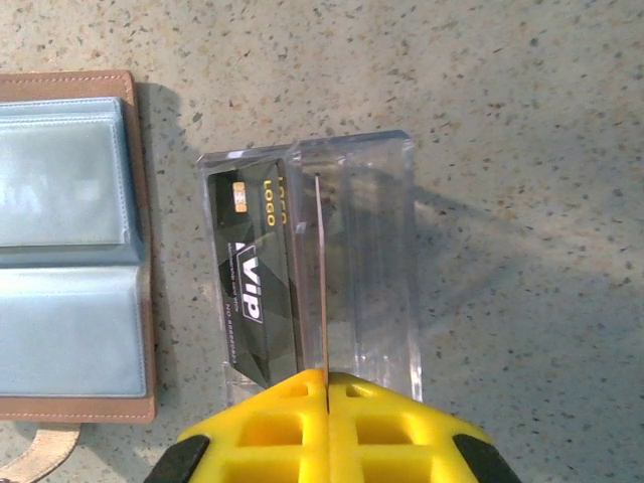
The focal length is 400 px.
farthest of the spot at <147, 86> and the spot at <240, 421>: the spot at <147, 86>
straight-line distance the spot at <240, 421> to the spot at <147, 86>: 15.7 cm
camera-to-spot at <322, 432> distance: 6.3 cm
